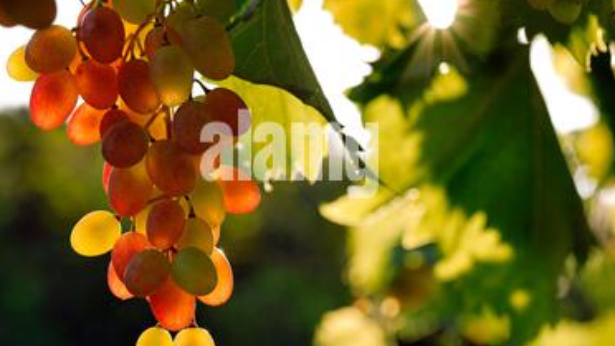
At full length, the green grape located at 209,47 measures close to 3 cm.
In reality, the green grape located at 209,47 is 2 cm wide.
